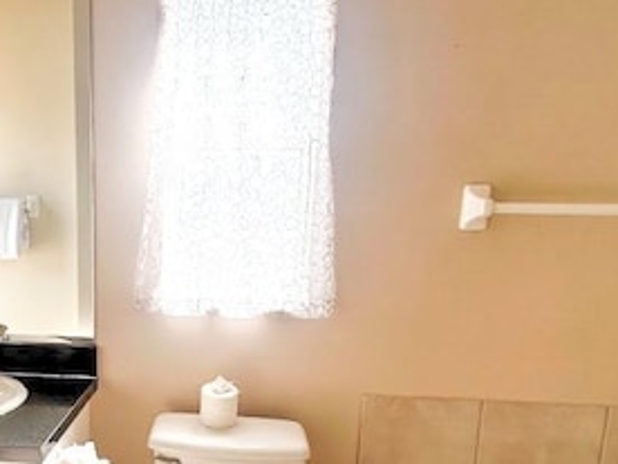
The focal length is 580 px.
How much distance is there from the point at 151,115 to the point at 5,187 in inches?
19.0

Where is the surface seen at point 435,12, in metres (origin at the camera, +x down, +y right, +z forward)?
(-0.55, 0.29, 1.74)

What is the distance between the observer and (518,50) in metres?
1.77

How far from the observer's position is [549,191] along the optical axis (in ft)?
5.90

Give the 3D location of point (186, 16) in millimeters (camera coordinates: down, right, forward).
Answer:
(-568, -351, 1625)

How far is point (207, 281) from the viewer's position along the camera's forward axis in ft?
5.39

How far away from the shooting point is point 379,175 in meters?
1.73

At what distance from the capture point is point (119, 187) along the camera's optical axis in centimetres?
163

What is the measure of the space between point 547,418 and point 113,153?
1465 millimetres

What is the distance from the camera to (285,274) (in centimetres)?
168

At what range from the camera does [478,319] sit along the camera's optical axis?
1794 millimetres

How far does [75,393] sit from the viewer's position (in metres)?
1.51

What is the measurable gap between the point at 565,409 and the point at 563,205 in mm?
583

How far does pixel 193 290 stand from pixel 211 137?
1.40 ft

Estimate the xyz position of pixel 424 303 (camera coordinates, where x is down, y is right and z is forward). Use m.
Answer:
(0.22, 0.30, 1.77)

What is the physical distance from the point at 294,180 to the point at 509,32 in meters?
0.65

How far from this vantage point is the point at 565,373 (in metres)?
1.83

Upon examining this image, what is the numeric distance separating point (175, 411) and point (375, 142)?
3.16 feet
